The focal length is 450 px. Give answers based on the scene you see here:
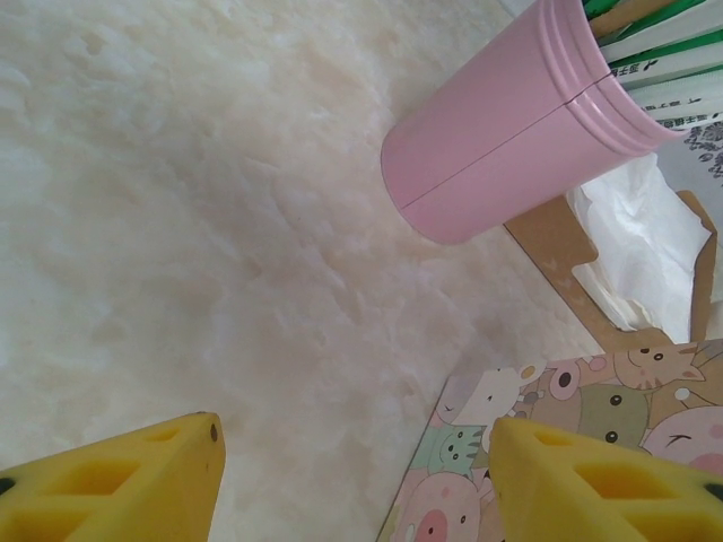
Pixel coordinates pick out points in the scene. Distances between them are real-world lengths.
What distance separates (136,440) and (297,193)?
21.6 centimetres

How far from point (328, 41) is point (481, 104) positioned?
0.148 meters

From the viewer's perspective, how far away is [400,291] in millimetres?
300

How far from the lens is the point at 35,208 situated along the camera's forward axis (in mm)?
201

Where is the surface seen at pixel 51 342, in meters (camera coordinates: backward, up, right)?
(-0.191, -0.029, -0.131)

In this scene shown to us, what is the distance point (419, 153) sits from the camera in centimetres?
28.9

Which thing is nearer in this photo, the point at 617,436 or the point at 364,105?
the point at 617,436

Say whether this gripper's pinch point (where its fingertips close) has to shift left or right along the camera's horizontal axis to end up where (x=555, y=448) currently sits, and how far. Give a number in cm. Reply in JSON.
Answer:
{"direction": "right", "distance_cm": 3.3}

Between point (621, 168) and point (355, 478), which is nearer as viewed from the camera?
point (355, 478)

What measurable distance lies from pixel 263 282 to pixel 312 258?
0.036 metres

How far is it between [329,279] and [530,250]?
0.646 ft

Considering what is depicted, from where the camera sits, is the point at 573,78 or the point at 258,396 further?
the point at 258,396

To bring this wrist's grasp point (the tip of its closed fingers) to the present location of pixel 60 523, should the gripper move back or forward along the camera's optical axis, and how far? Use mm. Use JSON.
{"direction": "back", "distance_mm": 35}

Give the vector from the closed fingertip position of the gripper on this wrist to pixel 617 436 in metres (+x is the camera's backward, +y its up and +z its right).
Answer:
(-0.083, -0.031, 0.105)

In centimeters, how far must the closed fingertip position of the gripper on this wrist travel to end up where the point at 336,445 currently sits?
16.4

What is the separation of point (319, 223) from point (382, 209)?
0.177 ft

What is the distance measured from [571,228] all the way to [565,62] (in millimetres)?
166

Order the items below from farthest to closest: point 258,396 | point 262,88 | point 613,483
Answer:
point 262,88 → point 258,396 → point 613,483

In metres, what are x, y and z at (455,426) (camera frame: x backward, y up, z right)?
(-0.260, -0.089, 0.060)

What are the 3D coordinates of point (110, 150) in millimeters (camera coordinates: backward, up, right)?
(-226, 64, -125)

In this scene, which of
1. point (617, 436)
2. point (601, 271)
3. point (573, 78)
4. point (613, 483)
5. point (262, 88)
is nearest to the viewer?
point (613, 483)

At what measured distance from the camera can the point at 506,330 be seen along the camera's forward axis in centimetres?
34.5

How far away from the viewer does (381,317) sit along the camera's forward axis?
286 mm

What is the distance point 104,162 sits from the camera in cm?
22.3

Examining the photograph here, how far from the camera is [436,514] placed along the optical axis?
0.735 feet

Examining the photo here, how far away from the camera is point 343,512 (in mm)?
237

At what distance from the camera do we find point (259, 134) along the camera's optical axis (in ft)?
0.904
